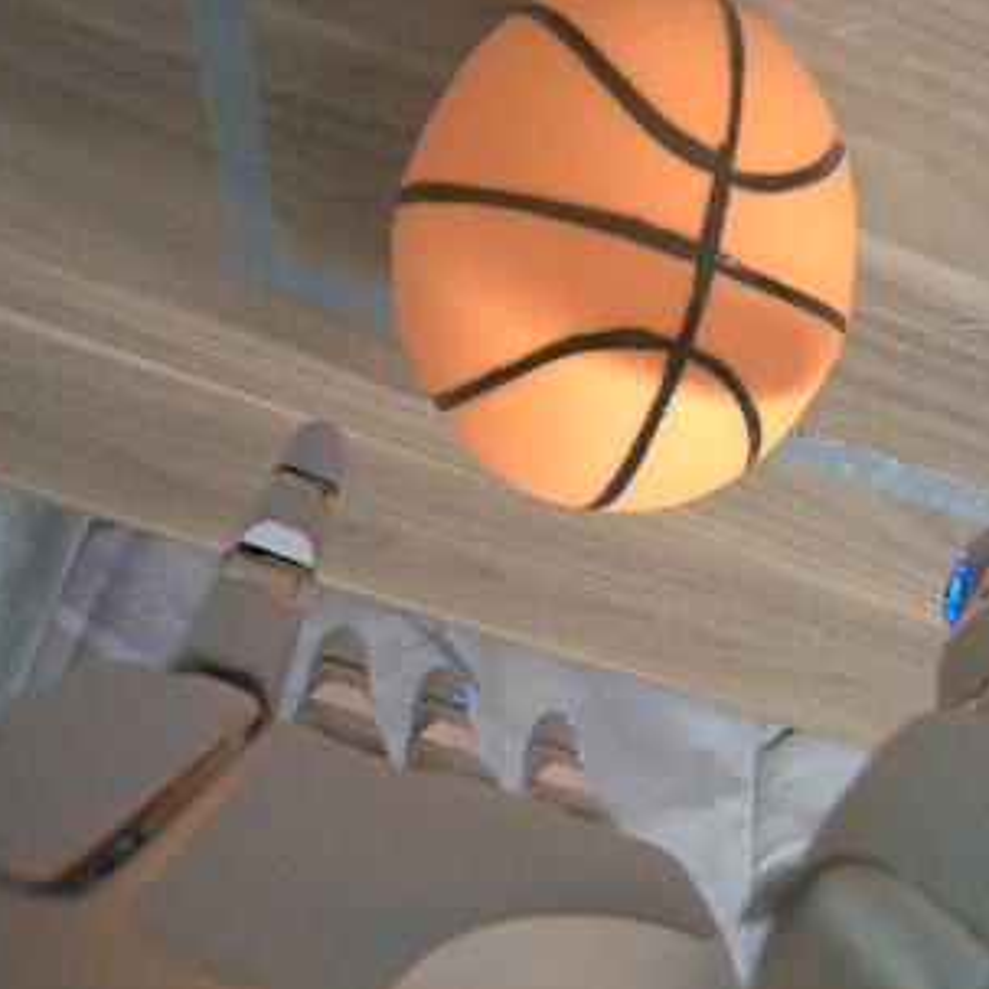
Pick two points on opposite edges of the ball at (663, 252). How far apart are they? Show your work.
Physical size ≈ 10.1 cm
Opposite edges: (390, 252), (853, 252)
Size in pixels = 853 - 390 = 463 px
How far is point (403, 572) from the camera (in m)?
0.470
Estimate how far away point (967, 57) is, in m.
0.187
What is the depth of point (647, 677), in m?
0.524
